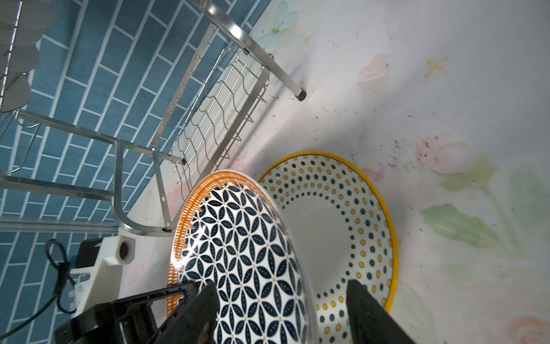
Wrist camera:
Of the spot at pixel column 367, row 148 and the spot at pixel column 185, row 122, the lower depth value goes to the spot at pixel column 367, row 148.
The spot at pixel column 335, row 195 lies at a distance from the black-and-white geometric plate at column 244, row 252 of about 4.8 inches.
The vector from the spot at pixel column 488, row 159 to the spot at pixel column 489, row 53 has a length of 3.8 inches.
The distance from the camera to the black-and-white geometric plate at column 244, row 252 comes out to 8.1 inches.
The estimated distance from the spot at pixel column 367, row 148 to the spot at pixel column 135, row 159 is 28.6 inches.
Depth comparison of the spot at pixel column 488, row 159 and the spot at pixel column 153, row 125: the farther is the spot at pixel column 153, row 125.
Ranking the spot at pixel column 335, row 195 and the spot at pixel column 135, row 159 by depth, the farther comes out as the spot at pixel column 135, row 159.
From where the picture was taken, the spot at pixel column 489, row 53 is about 7.0 inches away.
